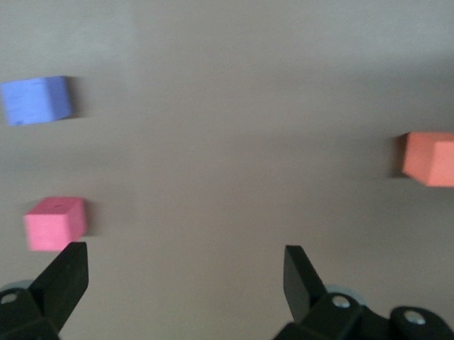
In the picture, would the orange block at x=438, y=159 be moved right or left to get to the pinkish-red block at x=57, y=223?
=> left
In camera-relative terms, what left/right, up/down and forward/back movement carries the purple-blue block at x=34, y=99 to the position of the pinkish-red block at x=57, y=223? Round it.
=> right by 1 cm, down by 18 cm, forward by 5 cm
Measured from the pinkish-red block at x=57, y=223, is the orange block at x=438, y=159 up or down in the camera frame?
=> up
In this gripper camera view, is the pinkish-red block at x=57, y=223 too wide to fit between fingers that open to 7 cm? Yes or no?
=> yes
